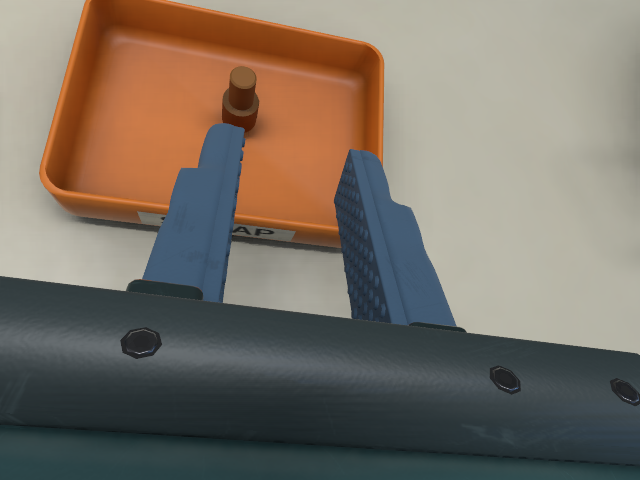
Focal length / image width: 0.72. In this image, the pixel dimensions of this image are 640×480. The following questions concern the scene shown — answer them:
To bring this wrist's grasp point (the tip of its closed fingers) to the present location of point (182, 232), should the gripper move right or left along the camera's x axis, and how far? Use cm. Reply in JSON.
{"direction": "left", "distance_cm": 1.9}

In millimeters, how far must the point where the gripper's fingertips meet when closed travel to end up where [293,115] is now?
117

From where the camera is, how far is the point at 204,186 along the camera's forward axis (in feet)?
0.360

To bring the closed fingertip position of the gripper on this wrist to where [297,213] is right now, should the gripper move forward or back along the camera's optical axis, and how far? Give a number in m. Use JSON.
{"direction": "forward", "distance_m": 0.091}

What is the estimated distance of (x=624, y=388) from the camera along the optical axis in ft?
0.236

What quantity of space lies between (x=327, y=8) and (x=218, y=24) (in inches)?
3.21

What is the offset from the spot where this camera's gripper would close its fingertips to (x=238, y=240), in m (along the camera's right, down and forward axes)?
(-0.032, 0.024, 0.083)

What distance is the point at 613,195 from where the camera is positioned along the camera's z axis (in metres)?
0.295

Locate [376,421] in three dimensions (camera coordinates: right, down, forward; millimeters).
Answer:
(7, 22, 57)

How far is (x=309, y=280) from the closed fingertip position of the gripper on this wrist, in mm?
96

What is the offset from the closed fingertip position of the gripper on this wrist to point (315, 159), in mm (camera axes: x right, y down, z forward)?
(7, -20, 103)

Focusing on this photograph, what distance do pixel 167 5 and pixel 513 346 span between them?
232mm

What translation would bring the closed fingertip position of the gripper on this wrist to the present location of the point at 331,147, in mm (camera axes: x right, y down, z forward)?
(15, -27, 107)

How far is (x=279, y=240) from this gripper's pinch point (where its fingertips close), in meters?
0.086

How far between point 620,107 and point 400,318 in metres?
0.315

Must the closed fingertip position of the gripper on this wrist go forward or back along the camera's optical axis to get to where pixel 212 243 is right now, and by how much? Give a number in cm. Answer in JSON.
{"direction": "back", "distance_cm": 5.5}

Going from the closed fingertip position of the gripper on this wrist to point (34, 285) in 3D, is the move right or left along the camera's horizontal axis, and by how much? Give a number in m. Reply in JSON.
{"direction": "left", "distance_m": 0.028}

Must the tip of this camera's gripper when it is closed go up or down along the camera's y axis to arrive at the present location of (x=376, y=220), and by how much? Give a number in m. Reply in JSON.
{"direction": "down", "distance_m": 0.019}

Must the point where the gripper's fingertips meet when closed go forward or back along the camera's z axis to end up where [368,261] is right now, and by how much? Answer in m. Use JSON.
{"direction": "back", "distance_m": 0.042}

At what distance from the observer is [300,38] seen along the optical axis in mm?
248
